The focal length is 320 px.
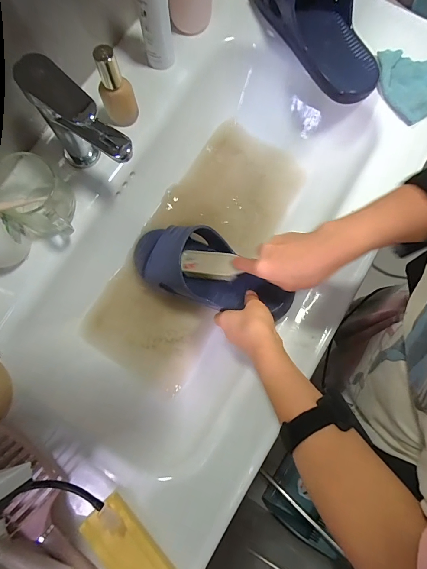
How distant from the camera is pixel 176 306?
552 millimetres

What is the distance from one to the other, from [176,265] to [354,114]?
1.252 ft

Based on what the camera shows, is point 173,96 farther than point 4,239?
Yes

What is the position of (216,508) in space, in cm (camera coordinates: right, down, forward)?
(0.4, 27.4, 38.9)

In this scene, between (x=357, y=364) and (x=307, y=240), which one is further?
(x=357, y=364)

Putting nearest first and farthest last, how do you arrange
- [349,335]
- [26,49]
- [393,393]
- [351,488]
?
[351,488] → [393,393] → [26,49] → [349,335]

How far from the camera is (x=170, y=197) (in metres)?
0.581

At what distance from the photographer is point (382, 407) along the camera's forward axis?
37.0 cm

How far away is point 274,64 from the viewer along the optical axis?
53.8cm

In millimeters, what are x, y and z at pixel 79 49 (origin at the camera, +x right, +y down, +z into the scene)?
(-200, -351, 475)

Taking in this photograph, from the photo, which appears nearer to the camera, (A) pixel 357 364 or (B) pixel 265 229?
(A) pixel 357 364

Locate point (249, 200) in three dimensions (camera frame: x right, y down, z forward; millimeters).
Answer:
(67, -158, 596)

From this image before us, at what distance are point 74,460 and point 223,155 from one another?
54.7 cm

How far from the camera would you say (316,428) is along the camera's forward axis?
0.294m

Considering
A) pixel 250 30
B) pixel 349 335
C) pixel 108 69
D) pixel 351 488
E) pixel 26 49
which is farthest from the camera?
pixel 349 335

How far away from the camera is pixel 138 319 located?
55.1 cm

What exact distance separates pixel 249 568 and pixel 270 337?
100.9 cm

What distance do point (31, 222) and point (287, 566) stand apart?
1219mm

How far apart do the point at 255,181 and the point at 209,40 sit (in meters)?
0.234

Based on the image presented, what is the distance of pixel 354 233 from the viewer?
12.85 inches

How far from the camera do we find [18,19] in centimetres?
42.4

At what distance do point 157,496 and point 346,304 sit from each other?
346 mm

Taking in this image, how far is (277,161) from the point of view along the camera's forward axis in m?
0.599
